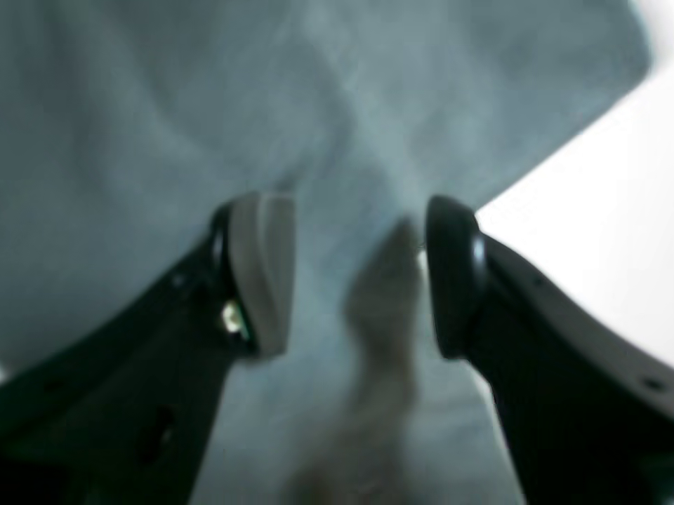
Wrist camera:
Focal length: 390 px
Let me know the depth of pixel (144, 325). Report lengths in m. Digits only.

0.069

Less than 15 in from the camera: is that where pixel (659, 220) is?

yes

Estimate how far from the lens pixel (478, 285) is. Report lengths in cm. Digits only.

8.1

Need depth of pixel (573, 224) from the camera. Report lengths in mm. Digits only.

154

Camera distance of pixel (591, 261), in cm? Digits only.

15.8

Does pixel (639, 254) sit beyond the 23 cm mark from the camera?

no

